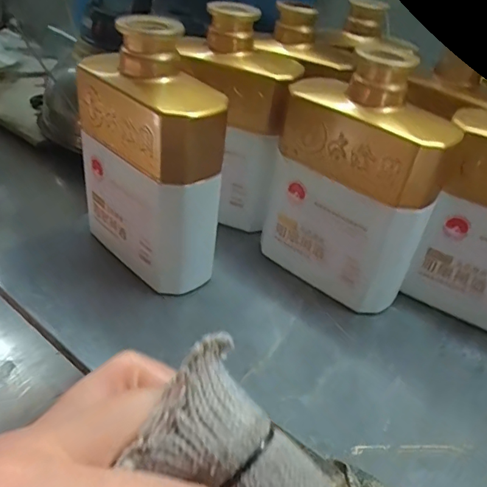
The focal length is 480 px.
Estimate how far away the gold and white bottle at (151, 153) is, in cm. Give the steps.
Edge pixels: (158, 15), (158, 293)
True size ~ 18.7 cm
Apparent size = 293 - 15 = 278 px
Distance = focal length * true size / apparent size = 480 * 18.7 / 278 = 32.3 cm
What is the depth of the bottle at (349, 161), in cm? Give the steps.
Edge pixels: (404, 48), (307, 283)
True size ~ 17.5 cm
Apparent size = sqrt((404 - 307)**2 + (283 - 48)**2) = 254 px
Distance = focal length * true size / apparent size = 480 * 17.5 / 254 = 33.1 cm
